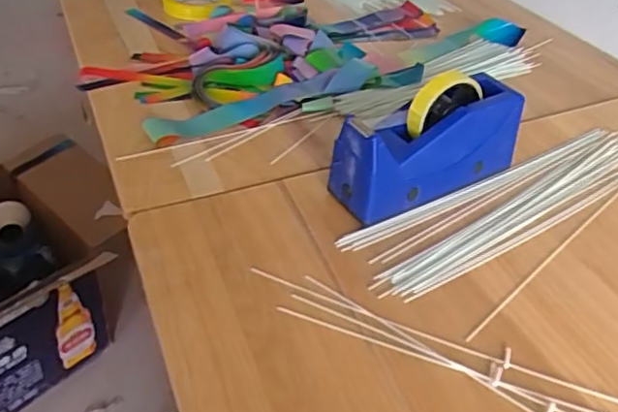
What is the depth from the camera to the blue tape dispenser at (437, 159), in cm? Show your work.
Edges: (327, 181), (521, 119)
Real size across the line of sight ≈ 20.8 cm
Size in the image = √((521 − 327)² + (181 − 119)²) = 204 px
Focal length ≈ 610 px
Distance from the camera = focal length × real size / size in the image = 610 × 20.8 / 204 = 62.2 cm
